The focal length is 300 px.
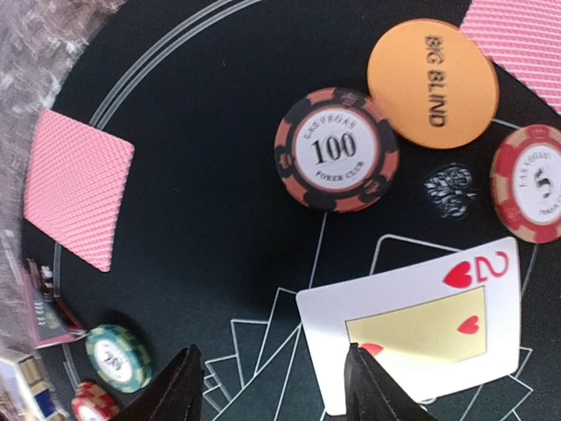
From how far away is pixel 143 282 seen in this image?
0.13 meters

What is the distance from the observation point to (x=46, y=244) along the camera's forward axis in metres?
0.15

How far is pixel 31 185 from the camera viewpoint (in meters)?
0.15

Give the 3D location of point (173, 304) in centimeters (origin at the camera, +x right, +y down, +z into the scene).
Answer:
(-4.4, 4.2, 12.7)

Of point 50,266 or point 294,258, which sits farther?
point 50,266

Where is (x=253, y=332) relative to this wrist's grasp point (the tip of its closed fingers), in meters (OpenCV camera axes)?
(-0.008, -0.002, 0.024)

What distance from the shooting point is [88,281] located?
0.14m

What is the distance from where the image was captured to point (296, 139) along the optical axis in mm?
96

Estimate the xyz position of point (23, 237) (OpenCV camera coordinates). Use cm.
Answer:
(-17.4, 1.8, 15.9)

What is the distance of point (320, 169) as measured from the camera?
0.10 metres

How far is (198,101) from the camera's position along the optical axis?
0.376 ft

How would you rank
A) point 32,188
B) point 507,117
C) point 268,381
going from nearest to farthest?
point 507,117 → point 268,381 → point 32,188

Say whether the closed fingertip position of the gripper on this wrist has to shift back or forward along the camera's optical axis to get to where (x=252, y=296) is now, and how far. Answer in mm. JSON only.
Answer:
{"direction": "forward", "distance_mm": 22}

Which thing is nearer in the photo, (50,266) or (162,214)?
(162,214)

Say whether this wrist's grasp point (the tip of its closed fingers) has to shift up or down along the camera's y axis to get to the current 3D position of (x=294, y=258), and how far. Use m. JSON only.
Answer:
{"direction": "up", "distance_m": 0.034}

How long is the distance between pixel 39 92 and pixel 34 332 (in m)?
0.17

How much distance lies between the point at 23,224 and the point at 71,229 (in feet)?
0.21

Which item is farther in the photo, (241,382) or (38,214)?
(38,214)

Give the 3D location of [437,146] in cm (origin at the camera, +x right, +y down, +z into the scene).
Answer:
(5.6, -2.2, 8.9)

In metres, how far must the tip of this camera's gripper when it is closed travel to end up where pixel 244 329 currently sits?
0.03

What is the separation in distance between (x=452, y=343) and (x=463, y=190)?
0.06 meters

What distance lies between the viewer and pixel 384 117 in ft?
0.29

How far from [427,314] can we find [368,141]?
6.7 cm

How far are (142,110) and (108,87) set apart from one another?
30 mm

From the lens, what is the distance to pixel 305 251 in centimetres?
10.9

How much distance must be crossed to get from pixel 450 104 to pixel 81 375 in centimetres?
25.5

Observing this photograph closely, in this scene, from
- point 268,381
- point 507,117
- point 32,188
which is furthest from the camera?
point 32,188
